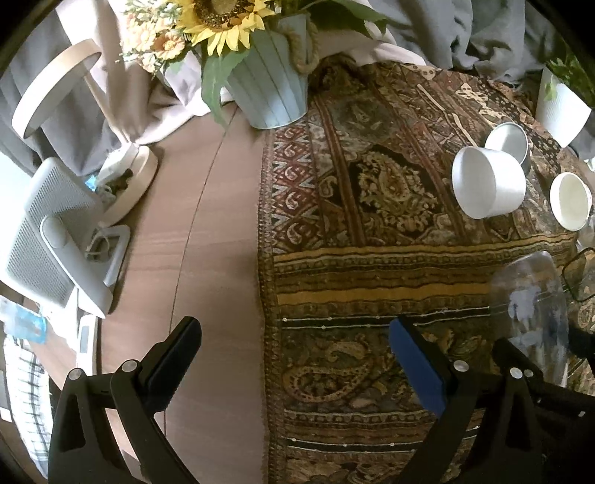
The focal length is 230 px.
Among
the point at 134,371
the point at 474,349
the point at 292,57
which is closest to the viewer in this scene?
the point at 134,371

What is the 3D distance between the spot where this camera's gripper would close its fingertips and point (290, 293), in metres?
0.06

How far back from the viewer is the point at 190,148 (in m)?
0.34

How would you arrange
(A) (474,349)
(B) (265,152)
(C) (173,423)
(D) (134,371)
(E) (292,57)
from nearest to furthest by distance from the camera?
(D) (134,371), (A) (474,349), (C) (173,423), (E) (292,57), (B) (265,152)

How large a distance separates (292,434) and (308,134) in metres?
0.33

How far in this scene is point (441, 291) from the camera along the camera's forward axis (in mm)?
157

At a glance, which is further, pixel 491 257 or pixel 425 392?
pixel 491 257

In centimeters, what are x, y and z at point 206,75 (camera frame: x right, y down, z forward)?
(-9.1, -18.2, 17.0)

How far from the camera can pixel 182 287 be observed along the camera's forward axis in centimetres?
21.4

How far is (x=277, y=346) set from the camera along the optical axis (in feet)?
0.56

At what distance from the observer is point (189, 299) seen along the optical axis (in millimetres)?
207

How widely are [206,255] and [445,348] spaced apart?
0.24 metres

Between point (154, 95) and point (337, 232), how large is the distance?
520mm

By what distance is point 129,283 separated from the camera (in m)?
0.24

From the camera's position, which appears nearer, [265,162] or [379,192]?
[379,192]

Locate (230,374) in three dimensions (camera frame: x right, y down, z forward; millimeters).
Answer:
(-54, 102, 167)

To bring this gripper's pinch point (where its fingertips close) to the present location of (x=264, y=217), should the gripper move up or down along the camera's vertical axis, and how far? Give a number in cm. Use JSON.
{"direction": "up", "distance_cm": 6.9}

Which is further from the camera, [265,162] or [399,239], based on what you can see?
[265,162]

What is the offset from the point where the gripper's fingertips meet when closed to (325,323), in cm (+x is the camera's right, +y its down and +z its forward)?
(2.4, 2.0, 3.9)

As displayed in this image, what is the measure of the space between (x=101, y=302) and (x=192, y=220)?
0.16m

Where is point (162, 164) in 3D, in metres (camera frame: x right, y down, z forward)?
(-0.237, -0.158, 0.339)

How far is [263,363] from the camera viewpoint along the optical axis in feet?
0.54

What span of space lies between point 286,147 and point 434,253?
0.697 ft

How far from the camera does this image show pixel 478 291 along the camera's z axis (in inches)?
5.81

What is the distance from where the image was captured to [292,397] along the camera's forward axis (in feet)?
0.49

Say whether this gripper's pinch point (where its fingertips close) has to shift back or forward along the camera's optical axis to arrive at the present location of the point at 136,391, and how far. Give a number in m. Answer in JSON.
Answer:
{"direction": "back", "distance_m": 0.080}
